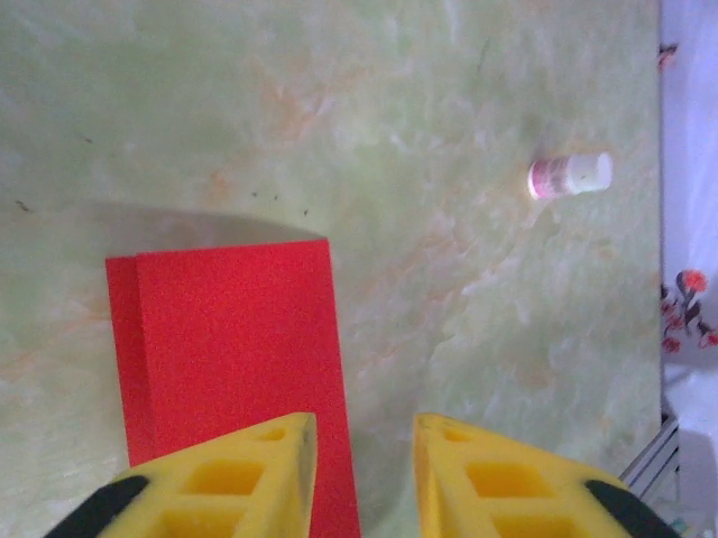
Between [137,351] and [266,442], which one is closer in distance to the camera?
[266,442]

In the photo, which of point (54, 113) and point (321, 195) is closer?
point (54, 113)

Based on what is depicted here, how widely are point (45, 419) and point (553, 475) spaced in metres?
0.16

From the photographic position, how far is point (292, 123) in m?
0.20

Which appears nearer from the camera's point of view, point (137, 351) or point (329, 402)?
point (137, 351)

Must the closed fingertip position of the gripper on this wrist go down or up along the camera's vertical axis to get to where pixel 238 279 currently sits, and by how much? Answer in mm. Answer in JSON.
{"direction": "up", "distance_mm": 26}

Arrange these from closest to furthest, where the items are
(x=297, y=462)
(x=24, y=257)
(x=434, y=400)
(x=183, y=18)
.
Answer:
(x=297, y=462) < (x=24, y=257) < (x=183, y=18) < (x=434, y=400)

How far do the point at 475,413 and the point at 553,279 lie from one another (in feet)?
0.46

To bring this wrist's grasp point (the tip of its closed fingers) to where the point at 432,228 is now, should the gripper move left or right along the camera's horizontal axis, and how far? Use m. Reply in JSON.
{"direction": "right", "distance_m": 0.043}

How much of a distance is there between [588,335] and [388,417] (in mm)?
264

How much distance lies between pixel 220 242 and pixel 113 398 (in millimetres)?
70

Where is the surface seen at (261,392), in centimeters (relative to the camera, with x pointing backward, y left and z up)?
(-16.8, 3.7, -4.7)

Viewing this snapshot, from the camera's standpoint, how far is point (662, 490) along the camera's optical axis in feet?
1.89

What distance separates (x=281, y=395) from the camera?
17.4cm

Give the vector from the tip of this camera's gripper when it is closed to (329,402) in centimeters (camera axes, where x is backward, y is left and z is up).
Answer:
(-9.7, 1.4, -2.9)

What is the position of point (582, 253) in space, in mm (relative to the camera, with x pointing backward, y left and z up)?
(-404, -206, 14)

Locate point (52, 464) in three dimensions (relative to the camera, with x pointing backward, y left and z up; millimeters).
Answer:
(-147, 104, -66)

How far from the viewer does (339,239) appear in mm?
223

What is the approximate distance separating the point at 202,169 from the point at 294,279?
58mm

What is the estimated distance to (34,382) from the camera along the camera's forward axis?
144 mm

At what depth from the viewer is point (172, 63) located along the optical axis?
16.8 centimetres

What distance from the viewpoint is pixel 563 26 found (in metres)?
0.37

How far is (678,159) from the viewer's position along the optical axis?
568mm

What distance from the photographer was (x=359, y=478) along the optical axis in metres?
0.24

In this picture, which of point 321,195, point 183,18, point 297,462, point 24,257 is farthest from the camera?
point 321,195

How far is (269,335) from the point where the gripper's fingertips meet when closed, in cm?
8.5

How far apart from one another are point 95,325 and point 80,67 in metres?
0.09
